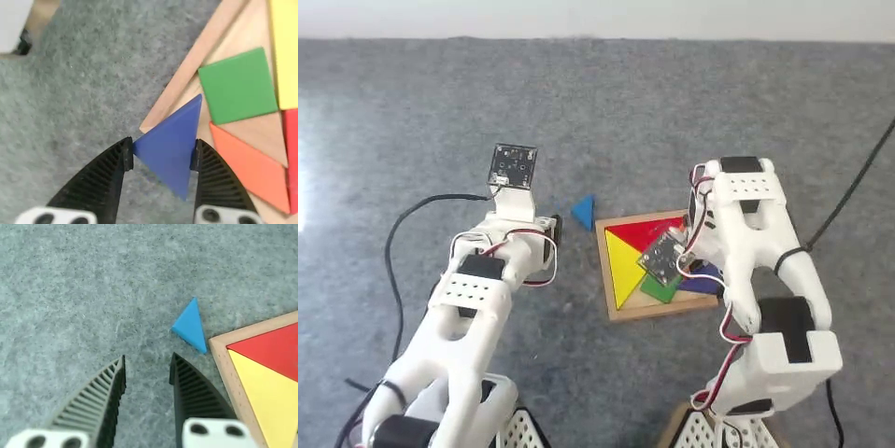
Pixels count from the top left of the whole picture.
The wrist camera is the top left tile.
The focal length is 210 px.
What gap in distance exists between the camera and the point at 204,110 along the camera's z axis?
141 millimetres

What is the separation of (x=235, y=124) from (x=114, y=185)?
0.087 m

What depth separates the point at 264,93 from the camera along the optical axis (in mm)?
123

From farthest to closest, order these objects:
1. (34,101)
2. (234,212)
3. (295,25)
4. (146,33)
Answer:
(34,101) > (146,33) > (295,25) > (234,212)

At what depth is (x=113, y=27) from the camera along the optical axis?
0.136 metres

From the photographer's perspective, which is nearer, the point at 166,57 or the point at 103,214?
the point at 103,214

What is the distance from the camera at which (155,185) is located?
17.1 centimetres

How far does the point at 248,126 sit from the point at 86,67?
11.4cm

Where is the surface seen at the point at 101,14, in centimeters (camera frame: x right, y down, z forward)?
(-2.9, -6.0, 13.5)

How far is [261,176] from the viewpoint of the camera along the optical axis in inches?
5.60

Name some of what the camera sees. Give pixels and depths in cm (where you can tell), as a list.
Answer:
- dark blue triangle [172, 144]
- tray [184, 81]: 13.5 cm

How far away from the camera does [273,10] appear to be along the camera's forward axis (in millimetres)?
109

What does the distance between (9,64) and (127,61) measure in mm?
90

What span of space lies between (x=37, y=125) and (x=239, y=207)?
154 mm

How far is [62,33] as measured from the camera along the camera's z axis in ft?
0.467

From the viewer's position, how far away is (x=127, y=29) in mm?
136

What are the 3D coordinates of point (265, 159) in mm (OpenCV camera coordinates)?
(77, 32, 138)
